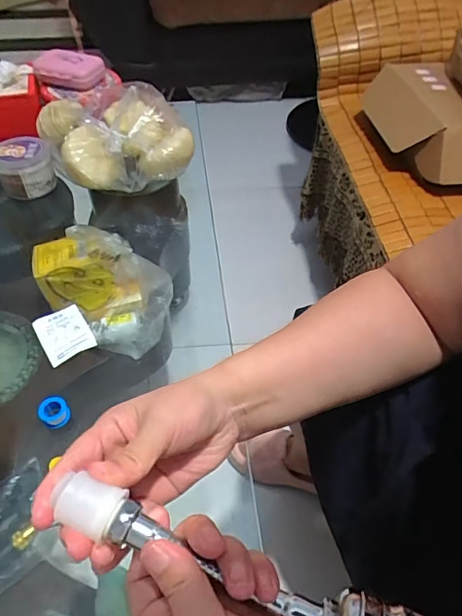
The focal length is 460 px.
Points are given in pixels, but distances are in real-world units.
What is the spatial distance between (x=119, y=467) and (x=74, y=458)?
32 millimetres

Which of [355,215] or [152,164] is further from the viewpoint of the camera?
[355,215]

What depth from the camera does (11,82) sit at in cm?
75.2

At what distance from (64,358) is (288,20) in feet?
5.586

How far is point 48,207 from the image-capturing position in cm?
67.2

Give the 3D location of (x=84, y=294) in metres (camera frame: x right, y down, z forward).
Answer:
(-0.212, -0.019, 0.664)

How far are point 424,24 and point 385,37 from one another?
7.8 centimetres

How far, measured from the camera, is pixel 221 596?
23.4cm

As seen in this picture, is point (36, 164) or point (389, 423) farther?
point (36, 164)

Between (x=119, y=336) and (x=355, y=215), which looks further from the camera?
(x=355, y=215)

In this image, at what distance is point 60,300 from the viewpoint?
66.7cm

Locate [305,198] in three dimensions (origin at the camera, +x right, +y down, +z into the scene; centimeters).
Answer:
(17.7, -26.0, 108.9)

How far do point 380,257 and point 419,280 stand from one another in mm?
430

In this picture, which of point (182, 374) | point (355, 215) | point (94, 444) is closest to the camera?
point (94, 444)

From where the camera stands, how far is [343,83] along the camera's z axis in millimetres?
970

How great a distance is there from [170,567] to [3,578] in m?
0.367

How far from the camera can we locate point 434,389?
1.300 ft

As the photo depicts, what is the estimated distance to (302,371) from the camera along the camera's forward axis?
0.344 m

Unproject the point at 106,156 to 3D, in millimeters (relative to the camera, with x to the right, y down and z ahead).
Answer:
(-165, -201, 608)

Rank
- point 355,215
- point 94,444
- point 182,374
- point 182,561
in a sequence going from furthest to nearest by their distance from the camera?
point 182,374, point 355,215, point 94,444, point 182,561

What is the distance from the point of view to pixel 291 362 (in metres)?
0.343

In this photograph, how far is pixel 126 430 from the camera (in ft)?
0.938

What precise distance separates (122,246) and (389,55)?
0.677 metres
